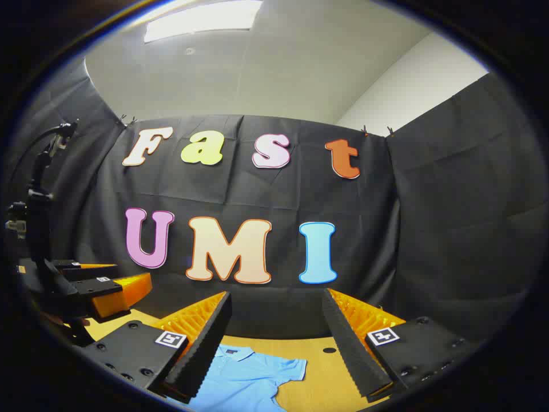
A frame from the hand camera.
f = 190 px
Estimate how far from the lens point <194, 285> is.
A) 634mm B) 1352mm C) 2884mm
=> A) 634mm
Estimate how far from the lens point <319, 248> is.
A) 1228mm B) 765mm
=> B) 765mm
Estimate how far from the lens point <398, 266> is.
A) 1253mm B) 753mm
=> B) 753mm
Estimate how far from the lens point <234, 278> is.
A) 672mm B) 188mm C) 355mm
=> A) 672mm
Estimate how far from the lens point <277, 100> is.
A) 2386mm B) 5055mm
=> A) 2386mm
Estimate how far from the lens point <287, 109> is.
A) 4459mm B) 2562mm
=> B) 2562mm
